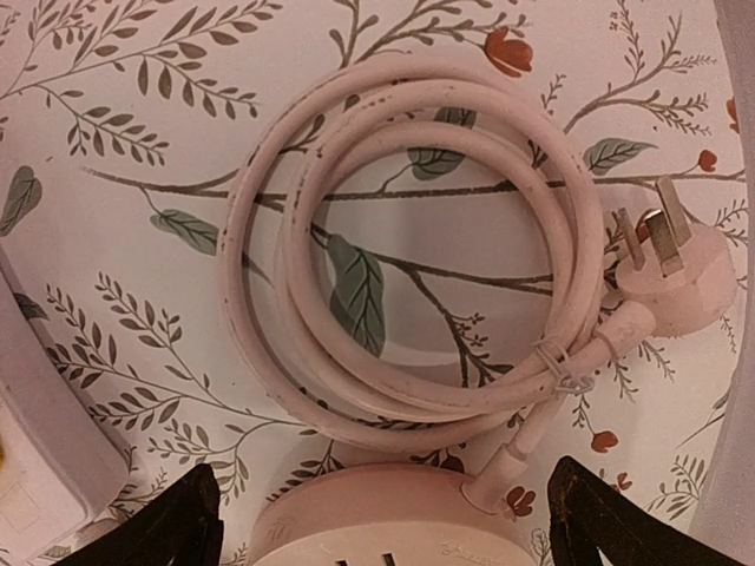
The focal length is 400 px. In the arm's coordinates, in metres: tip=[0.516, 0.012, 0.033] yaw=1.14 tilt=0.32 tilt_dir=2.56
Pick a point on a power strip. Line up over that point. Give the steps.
Power strip: pixel (64, 472)
Going straight down, the gripper lands at: (379, 447)
Error right in the picture ≈ -0.096 m
Error up in the picture ≈ -0.001 m
Picture right, in the arm's axes = (cos(yaw), sin(yaw)) = (cos(1.14), sin(1.14)) = (0.418, 0.909)
Picture up, in the arm's axes = (-sin(yaw), cos(yaw)) = (-0.909, 0.418)
Move = error right × picture right + error up × picture up = -0.096 × (0.418, 0.909) + (-0.001) × (-0.909, 0.418) = (-0.039, -0.088) m
Target = tip + move = (0.516, 0.012) + (-0.039, -0.088) = (0.477, -0.076) m
Distance to move = √((-0.039)² + (-0.088)²) = 0.096 m
Lined up to begin with (within 0.02 m)? 0.096 ≥ 0.02, so no
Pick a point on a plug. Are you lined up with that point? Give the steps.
Plug: pixel (677, 271)
Going straight down, the gripper lands at: (379, 447)
Error right in the picture ≈ 0.078 m
Error up in the picture ≈ 0.053 m
Picture right, in the arm's axes = (cos(yaw), sin(yaw)) = (cos(1.14), sin(1.14)) = (0.418, 0.909)
Picture up, in the arm's axes = (-sin(yaw), cos(yaw)) = (-0.909, 0.418)
Move = error right × picture right + error up × picture up = 0.078 × (0.418, 0.909) + 0.053 × (-0.909, 0.418) = (-0.016, 0.093) m
Target = tip + move = (0.516, 0.012) + (-0.016, 0.093) = (0.500, 0.105) m
Distance to move = √((-0.016)² + 0.093²) = 0.094 m
Lined up (within 0.02 m)? 0.094 ≥ 0.02, so no
